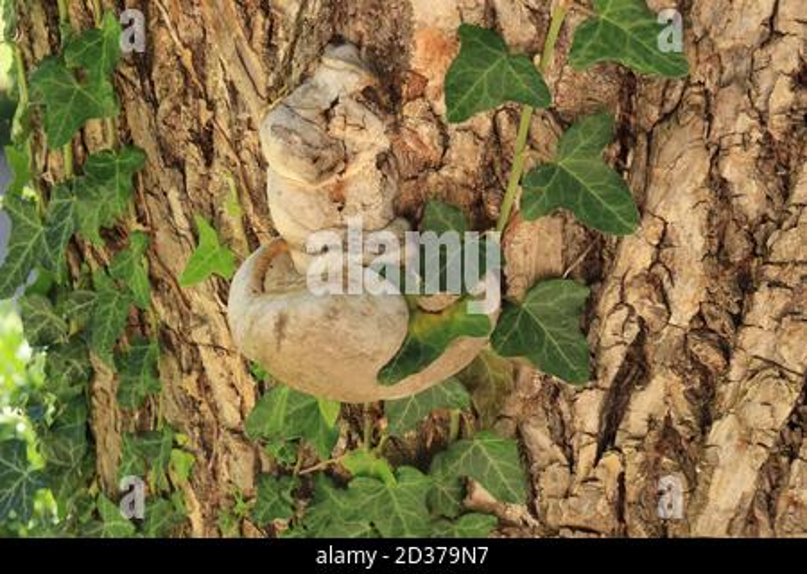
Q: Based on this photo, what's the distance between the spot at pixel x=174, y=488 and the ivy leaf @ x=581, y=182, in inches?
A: 15 in.
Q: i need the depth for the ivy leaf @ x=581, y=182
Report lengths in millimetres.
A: 873 mm.
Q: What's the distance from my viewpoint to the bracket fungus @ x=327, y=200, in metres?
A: 0.87 m.
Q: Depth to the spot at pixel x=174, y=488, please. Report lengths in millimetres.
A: 1104 mm.
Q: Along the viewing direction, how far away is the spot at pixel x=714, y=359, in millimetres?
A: 920 mm.
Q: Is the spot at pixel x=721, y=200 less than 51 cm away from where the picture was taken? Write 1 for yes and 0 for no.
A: 0
